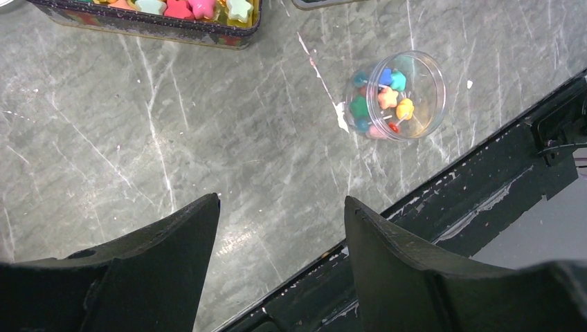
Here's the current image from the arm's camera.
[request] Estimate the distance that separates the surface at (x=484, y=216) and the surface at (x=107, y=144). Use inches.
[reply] ~17.2 inches.
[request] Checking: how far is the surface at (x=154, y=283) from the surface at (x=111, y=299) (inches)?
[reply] ~0.8 inches.
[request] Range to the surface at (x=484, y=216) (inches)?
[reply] ~15.1 inches.
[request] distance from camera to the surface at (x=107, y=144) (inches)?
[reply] ~10.3 inches.
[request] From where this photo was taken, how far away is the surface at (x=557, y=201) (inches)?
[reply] ~16.5 inches.
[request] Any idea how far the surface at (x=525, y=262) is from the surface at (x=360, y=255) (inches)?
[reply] ~17.2 inches.
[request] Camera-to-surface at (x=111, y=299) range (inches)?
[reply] ~2.5 inches.
